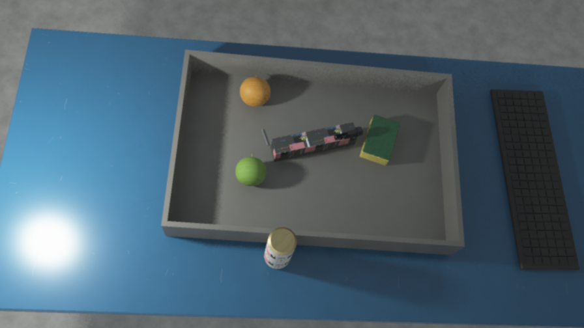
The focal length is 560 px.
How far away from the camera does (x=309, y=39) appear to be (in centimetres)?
240.5

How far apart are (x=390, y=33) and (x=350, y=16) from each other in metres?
0.188

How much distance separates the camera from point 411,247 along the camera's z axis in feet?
3.761

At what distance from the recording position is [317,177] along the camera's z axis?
1223mm

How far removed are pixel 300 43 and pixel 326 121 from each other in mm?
1191

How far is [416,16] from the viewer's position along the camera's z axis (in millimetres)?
2509

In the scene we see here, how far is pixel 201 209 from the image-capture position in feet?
3.836

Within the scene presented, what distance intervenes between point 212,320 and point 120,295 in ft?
2.914

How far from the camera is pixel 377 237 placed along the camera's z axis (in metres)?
1.110

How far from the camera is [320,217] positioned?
3.902ft

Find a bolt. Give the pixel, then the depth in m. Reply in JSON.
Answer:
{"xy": [349, 133], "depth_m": 1.202}

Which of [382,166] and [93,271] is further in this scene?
[382,166]

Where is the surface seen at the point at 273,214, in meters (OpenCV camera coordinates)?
(-0.039, 0.106, 1.181)

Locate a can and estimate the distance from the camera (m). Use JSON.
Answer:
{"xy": [279, 247], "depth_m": 1.022}

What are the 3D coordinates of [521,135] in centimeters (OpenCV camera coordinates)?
(53.3, -6.7, 130.2)

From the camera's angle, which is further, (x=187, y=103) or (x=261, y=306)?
(x=187, y=103)

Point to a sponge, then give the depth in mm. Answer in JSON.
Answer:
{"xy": [380, 140], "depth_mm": 1232}

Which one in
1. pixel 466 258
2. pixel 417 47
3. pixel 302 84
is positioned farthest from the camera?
pixel 417 47

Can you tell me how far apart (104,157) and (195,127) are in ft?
0.663

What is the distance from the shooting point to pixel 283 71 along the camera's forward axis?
1.275 meters

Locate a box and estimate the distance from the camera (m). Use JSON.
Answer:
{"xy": [311, 142], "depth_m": 1.203}
